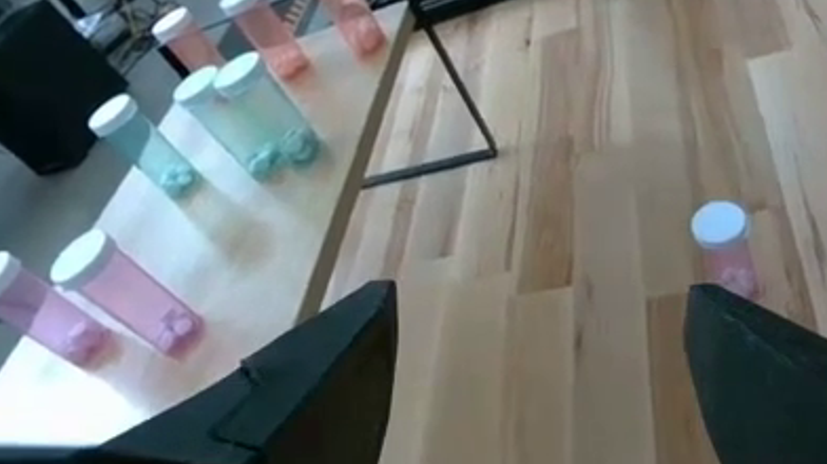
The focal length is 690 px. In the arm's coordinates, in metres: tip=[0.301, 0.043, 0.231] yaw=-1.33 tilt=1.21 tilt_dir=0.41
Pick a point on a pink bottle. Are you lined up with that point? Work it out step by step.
Pink bottle: pixel (3, 290)
Spot straight below the gripper: below the picture
Error right in the picture ~ -0.264 m
Error up in the picture ~ 0.124 m
Picture right, in the arm's axes = (cos(yaw), sin(yaw)) = (cos(-1.33), sin(-1.33)) = (0.238, -0.971)
Picture up, in the arm's axes = (-sin(yaw), cos(yaw)) = (0.971, 0.238)
Move = error right * picture right + error up * picture up = -0.264 * (0.238, -0.971) + 0.124 * (0.971, 0.238) = (0.058, 0.286) m
Goal = tip + move = (0.301, 0.043) + (0.058, 0.286) = (0.359, 0.329) m
Distance to move = sqrt(0.058**2 + 0.286**2) = 0.292 m
Lined up (within 0.02 m)? 0.292 >= 0.02, so no
